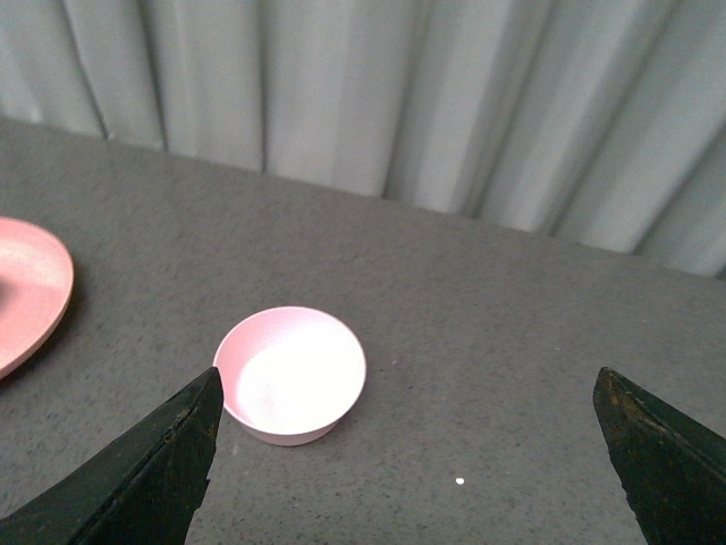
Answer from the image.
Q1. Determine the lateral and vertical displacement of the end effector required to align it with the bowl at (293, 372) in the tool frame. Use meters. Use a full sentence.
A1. Aligning the claw with the bowl at (293, 372) in the gripper frame takes 0.072 m left and 0.208 m down.

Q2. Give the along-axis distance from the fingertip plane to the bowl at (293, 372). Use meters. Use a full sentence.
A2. For the fingertips to be even with the bowl at (293, 372), the arm must advance 0.234 m.

